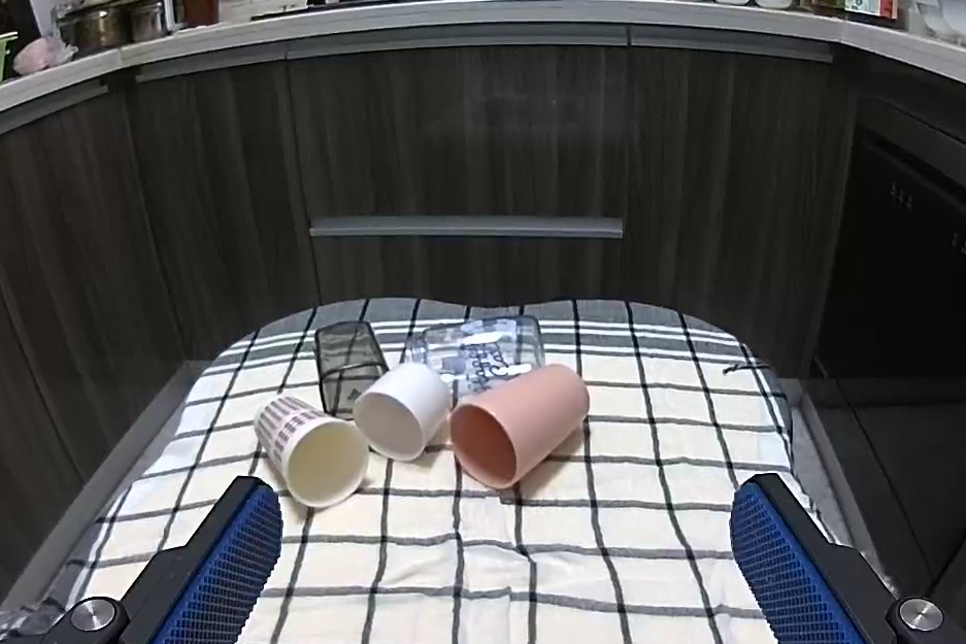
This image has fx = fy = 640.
Please state how far the pink cup at (509, 428) has to travel left/right, up/down and forward/back, in directions relative to the camera, to get to the white cup at (401, 409). Give it in centimeters. Answer: left 8.5 cm, up 0.7 cm, forward 3.7 cm
Is the pink cup at (509, 428) narrower than 3 cm or not? Answer: nope
